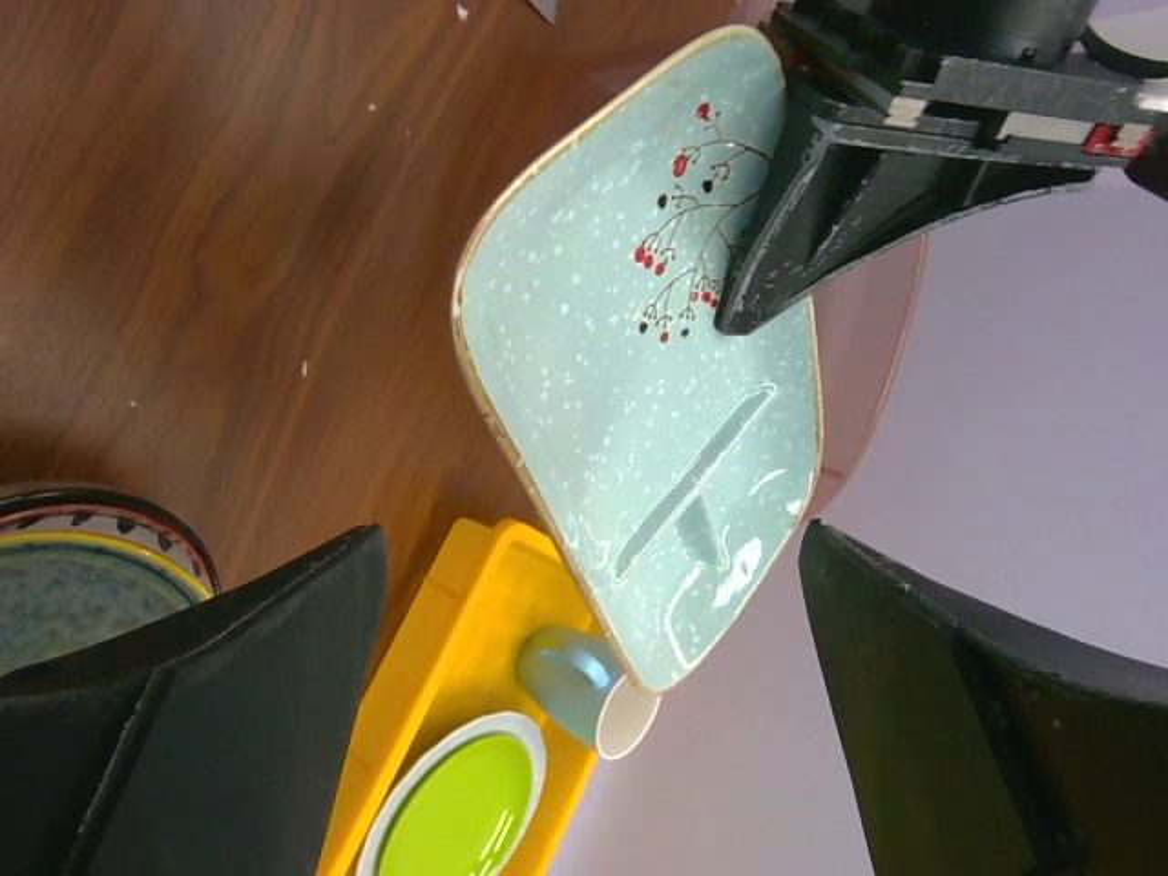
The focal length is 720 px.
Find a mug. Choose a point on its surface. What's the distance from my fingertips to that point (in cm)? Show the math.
Where the fingertips would meet: pixel (591, 535), depth ≈ 14.9 cm
Mug: pixel (570, 670), depth ≈ 56.6 cm
Forward = object depth - fingertip depth = 56.6 - 14.9 = 41.7 cm
Right of the fingertips ≈ -2.1 cm
Down from the fingertips ≈ 15.7 cm
Distance = √(forward² + right² + down²) = √(41.7² + (-2.1)² + 15.7²) = 44.6 cm
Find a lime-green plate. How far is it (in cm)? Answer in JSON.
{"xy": [460, 811], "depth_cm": 54.8}
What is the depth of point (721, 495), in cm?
29.0
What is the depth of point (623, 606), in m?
0.254
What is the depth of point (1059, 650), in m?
0.079
